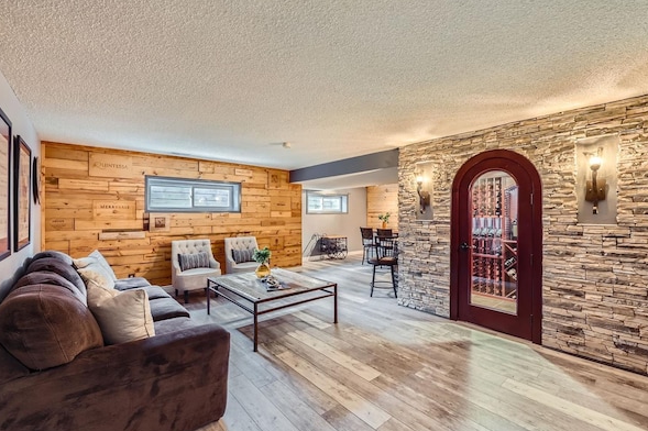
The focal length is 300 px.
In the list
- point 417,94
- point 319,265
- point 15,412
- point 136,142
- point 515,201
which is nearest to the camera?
point 15,412

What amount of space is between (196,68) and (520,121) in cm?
315

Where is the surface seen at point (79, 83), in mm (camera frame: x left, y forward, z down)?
(1883, 2349, -1023)

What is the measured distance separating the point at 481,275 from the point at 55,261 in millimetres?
4275

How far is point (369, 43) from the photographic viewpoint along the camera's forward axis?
1781mm

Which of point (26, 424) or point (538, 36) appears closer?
point (26, 424)

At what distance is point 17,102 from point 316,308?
147 inches

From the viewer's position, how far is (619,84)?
2.29 metres

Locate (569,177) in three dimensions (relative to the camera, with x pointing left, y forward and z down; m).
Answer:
(-2.34, 2.88, -0.36)

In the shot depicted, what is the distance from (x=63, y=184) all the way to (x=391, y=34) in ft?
16.1

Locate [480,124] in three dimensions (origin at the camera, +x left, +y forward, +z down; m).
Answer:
(-1.72, 3.32, -1.00)

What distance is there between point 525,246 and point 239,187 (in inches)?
193

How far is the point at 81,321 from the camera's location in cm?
157

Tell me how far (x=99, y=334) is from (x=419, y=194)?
3636 mm

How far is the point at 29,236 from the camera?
3.05 metres

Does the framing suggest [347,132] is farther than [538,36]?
Yes

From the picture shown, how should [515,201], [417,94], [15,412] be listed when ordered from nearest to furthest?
[15,412]
[417,94]
[515,201]

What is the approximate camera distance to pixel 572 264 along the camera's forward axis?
9.40ft

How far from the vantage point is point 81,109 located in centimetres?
294

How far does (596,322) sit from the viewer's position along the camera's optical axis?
272cm

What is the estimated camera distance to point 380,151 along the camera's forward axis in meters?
4.78

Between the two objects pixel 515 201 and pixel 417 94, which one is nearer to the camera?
pixel 417 94

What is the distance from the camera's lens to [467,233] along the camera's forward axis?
3.65 metres
